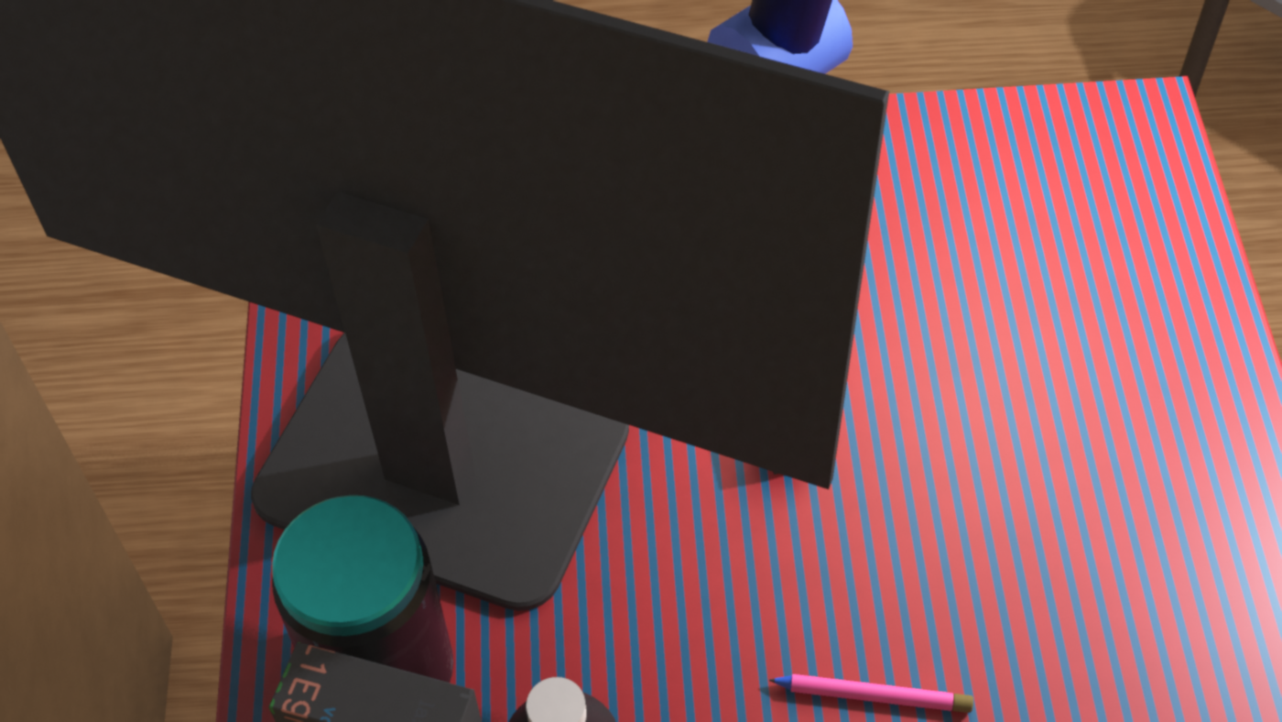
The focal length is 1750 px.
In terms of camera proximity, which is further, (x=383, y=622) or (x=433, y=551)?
(x=433, y=551)

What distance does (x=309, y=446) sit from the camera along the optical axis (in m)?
1.180

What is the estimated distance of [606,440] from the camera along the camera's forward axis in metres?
1.179

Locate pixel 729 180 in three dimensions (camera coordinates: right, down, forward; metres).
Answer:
(0.042, -0.085, 0.824)

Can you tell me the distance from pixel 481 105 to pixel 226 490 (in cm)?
145.0

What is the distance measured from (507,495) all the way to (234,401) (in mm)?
1202

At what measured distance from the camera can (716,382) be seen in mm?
967

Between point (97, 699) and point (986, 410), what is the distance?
3.352ft

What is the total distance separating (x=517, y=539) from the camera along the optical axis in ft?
3.733

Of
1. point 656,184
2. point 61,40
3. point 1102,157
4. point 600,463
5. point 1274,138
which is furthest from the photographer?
point 1274,138

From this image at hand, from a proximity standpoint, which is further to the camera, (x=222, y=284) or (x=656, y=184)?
(x=222, y=284)

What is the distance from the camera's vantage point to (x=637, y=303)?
3.066 ft

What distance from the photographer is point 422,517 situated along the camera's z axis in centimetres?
114.8

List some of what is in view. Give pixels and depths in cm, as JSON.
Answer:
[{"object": "jar", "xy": [362, 586], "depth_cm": 96.4}]

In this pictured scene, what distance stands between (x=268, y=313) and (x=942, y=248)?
49.1cm

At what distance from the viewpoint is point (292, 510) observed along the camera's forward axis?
1.153 meters

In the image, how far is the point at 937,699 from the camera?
1.070 meters

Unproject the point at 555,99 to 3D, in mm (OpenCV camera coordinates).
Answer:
(-40, -123, 824)
